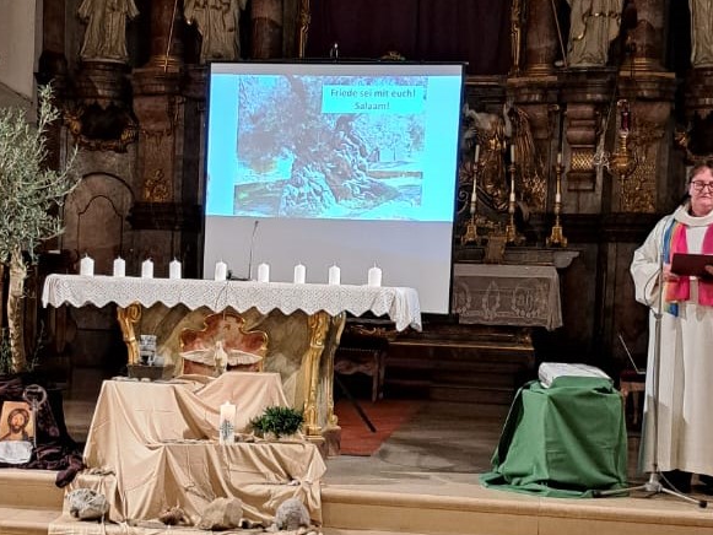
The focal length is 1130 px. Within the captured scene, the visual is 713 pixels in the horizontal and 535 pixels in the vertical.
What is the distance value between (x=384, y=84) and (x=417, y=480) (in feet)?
11.8

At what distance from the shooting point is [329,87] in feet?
28.8

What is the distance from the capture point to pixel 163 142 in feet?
38.8

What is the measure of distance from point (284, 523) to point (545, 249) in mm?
6116

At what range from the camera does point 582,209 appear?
11.4 m

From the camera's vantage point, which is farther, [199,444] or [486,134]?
[486,134]

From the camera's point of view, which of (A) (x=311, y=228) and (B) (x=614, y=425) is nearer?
(B) (x=614, y=425)

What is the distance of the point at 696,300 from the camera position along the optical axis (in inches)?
233

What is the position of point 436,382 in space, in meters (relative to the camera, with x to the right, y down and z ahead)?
(0.71, 1.02, 10.12)

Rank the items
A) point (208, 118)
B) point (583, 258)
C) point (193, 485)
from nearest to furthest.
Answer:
point (193, 485) < point (208, 118) < point (583, 258)

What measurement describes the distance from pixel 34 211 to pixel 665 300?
3.53 m

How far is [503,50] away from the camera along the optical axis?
11.7 m

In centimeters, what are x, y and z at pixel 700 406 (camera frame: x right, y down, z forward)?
(176, 71, 587)

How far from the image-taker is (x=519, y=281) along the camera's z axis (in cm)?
1029

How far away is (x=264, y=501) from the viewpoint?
215 inches

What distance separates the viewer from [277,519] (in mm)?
5272

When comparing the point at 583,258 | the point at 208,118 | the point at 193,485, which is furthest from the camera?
the point at 583,258

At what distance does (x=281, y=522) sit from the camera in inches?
207

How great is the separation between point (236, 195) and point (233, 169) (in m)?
0.21

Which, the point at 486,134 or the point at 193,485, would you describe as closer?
the point at 193,485

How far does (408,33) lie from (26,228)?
20.5 feet

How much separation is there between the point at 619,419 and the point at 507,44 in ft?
21.5

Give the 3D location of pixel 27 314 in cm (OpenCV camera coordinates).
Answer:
(-278, 40, 943)
